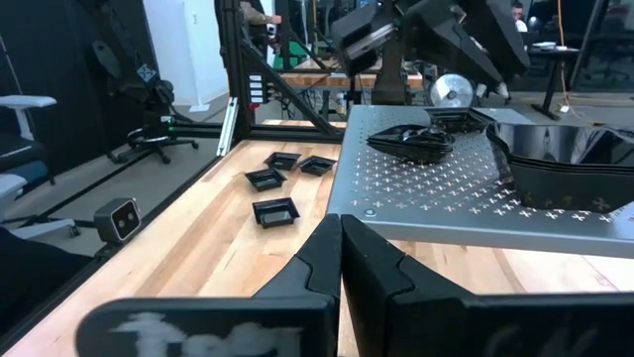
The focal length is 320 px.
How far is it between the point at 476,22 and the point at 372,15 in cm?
7.7

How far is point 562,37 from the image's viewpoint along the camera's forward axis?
11.780 ft

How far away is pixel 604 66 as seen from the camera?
395.5cm

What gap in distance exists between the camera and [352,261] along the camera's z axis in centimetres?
8.7

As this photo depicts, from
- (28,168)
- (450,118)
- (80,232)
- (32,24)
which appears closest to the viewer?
(450,118)

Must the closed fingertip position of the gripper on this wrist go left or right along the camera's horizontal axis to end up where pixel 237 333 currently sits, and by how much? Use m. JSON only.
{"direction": "left", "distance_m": 0.019}

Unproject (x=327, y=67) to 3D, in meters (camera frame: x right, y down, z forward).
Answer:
(0.057, -0.597, 1.749)

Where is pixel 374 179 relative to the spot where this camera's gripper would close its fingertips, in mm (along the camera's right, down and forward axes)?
(34, -17, 141)

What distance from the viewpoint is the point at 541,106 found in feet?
12.076

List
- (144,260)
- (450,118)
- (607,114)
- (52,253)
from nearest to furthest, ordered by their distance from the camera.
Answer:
(450,118) < (144,260) < (52,253) < (607,114)

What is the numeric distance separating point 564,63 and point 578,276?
4.325m

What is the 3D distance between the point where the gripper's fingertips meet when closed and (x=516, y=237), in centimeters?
13.1

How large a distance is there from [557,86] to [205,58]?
4076 millimetres

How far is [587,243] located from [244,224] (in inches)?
15.40

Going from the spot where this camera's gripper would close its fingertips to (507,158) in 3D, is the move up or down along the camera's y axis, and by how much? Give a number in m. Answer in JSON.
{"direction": "up", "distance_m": 0.032}

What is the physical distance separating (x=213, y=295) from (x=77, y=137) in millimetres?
2748

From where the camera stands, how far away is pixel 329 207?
21.7 centimetres

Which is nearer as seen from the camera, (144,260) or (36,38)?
(144,260)

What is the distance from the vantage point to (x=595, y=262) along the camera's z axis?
381mm

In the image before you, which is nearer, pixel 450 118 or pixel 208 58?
pixel 450 118

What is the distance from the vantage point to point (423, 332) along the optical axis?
4.9cm

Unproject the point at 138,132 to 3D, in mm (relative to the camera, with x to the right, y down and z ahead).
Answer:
(-1580, -402, 2832)

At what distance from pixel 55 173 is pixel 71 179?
4.19 inches

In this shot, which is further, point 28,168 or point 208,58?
point 208,58

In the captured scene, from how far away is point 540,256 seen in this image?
394 mm

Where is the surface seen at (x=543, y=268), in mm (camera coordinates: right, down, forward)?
(265, 106, 374)

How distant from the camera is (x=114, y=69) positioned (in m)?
2.496
